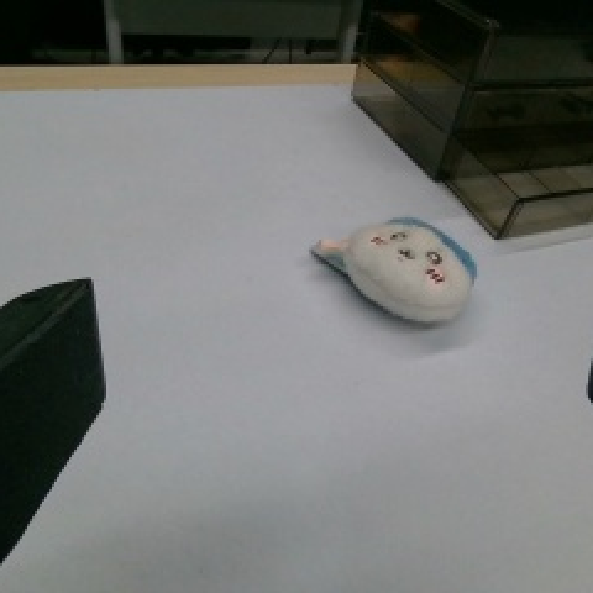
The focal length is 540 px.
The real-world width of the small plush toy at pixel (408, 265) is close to 6.2 centimetres.
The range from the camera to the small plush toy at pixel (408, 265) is 25.0 centimetres.
